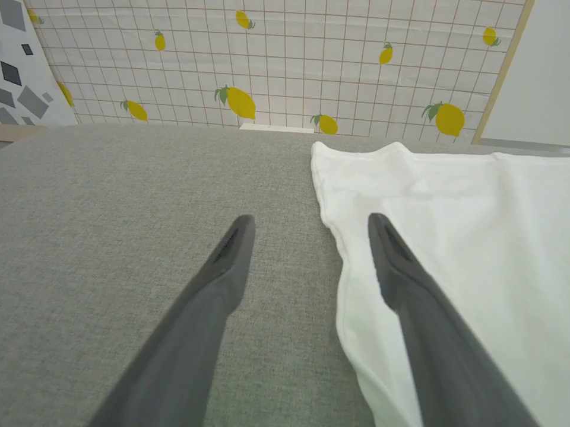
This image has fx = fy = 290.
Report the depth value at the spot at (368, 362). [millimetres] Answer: 137 millimetres or so.
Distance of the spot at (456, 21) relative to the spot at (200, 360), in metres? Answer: Roughly 0.842 metres in a straight line.
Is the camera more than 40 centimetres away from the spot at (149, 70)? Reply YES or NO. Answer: YES
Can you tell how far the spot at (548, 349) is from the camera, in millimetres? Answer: It's roughly 141 millimetres from the lens.
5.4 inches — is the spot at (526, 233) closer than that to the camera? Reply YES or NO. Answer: NO
